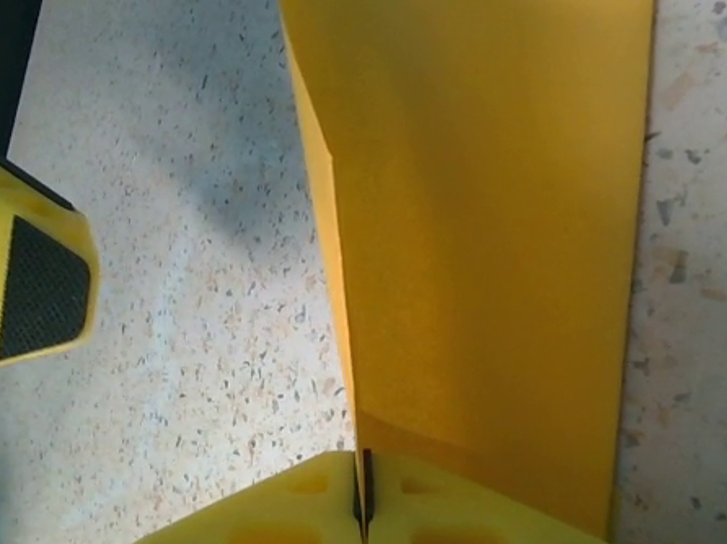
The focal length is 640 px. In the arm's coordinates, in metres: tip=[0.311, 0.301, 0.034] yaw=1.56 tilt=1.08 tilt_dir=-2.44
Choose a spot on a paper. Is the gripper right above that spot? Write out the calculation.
Paper: pixel (486, 178)
Going straight down, the gripper lands at: (463, 480)
Gap right in the picture ≈ 0.008 m
Gap up in the picture ≈ 0.050 m
Picture right, in the arm's axes = (cos(yaw), sin(yaw)) = (cos(1.56), sin(1.56)) = (0.011, 1.000)
Picture up, in the arm's axes = (-sin(yaw), cos(yaw)) = (-1.000, 0.011)
Move = gap right × picture right + gap up × picture up = 0.008 × (0.011, 1.000) + 0.050 × (-1.000, 0.011) = (-0.050, 0.009) m
Target = tip + move = (0.311, 0.301) + (-0.050, 0.009) = (0.261, 0.310) m
Length of the move = √((-0.050)² + 0.009²) = 0.051 m
Lined up (within 0.02 m)? 0.051 ≥ 0.02, so no
